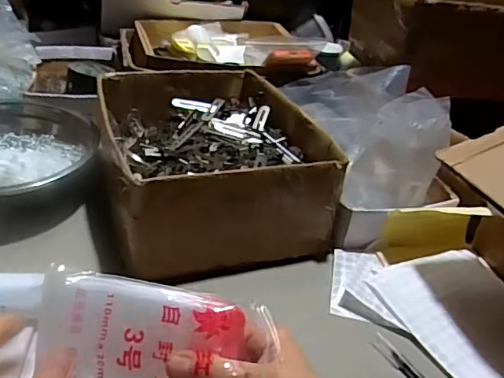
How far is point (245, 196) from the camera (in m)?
0.63
